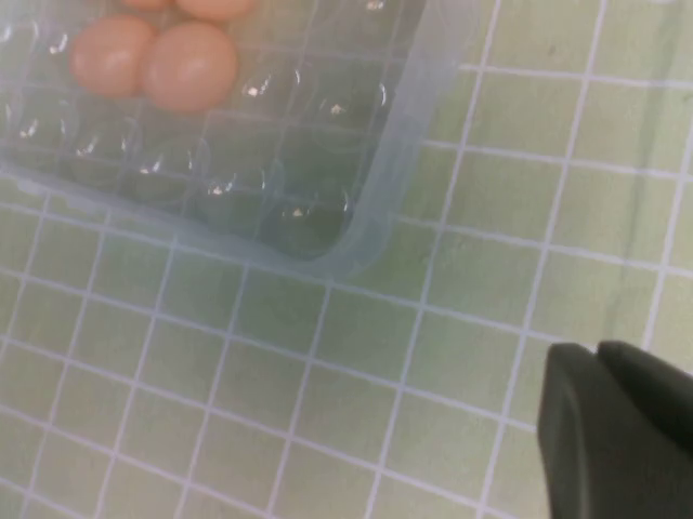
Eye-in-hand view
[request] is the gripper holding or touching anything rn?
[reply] Nothing that I can see
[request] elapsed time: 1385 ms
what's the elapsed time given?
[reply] The elapsed time is 1385 ms.
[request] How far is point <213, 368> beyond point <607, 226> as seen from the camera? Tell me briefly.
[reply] Around 2.4 inches deeper.
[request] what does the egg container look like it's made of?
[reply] It looks like clear plastic.
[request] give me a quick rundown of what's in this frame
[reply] A clear plastic tray with rounded hollows sits at the top left, with a few brownish-orange eggs in some of them. It rests on a pale green surface with a grid of white lines. A dark gripper part pokes in at the lower right.
